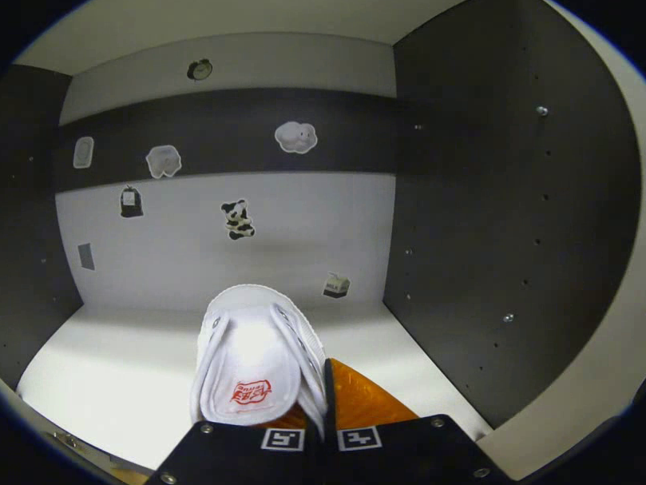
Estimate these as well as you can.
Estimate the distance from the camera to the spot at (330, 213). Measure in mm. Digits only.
314

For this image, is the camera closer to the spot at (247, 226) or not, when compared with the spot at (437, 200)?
no

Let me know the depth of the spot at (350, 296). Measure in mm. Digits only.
366

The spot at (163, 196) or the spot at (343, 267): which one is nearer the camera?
spot at (163, 196)

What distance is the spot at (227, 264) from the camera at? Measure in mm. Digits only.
308

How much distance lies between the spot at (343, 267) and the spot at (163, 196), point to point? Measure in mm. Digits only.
256

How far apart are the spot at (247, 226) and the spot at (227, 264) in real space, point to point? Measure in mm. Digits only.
64

